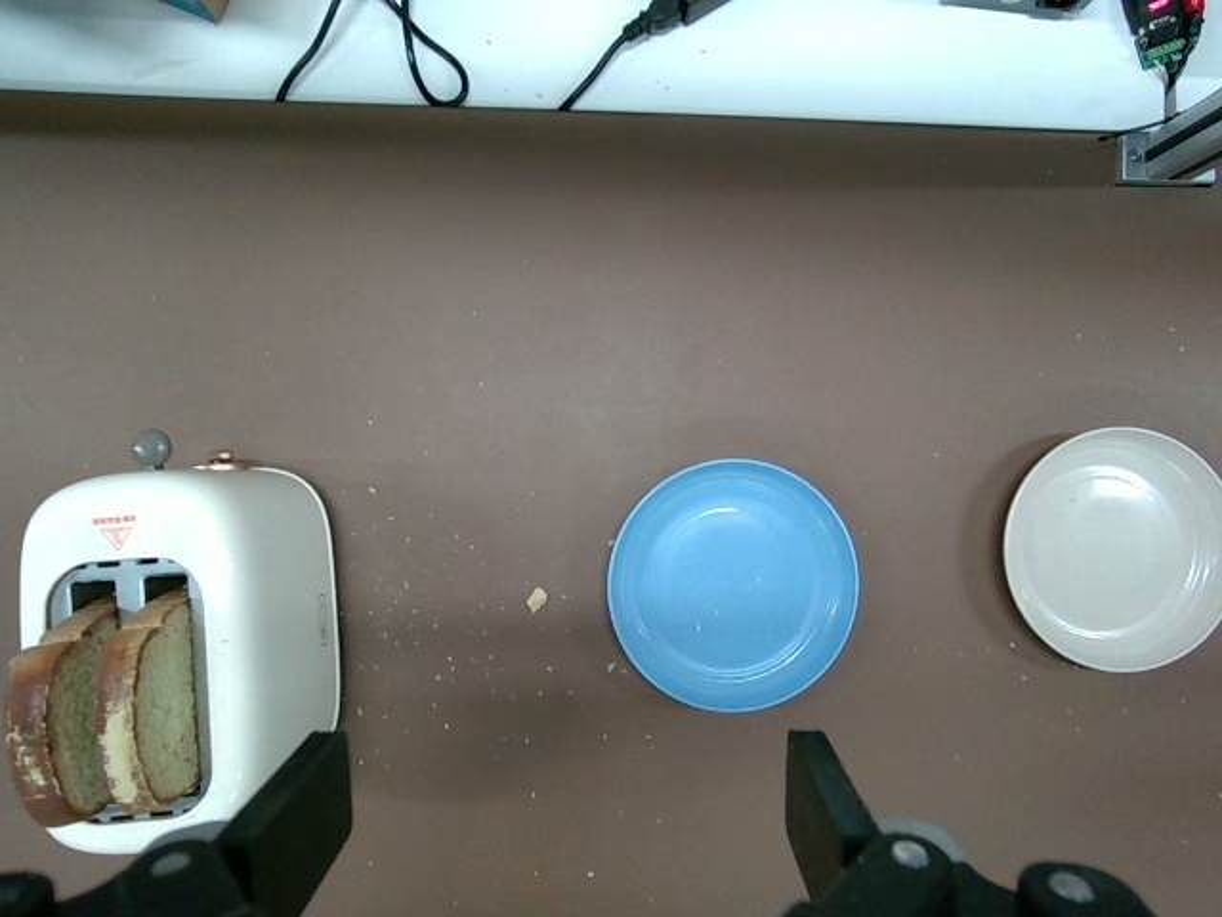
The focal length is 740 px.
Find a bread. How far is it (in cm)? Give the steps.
Pixel: (52, 677)
Edges: (54, 826), (63, 622)
Span in pixels = sqrt((63 - 54)^2 + (826 - 622)^2) = 204 px
Actual span ≈ 10.3 cm
Depth = focal length * actual span / span in pixels = 740 * 10.3 / 204 = 37.4 cm
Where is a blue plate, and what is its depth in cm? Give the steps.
Pixel: (732, 577)
Edges: (733, 459), (733, 711)
Span in pixels = 711 - 459 = 252 px
Actual span ≈ 19.9 cm
Depth = focal length * actual span / span in pixels = 740 * 19.9 / 252 = 58.4 cm
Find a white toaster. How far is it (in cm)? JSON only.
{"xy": [231, 530], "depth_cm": 43.7}
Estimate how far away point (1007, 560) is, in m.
0.59
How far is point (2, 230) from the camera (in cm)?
58.2
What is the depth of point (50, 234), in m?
0.58
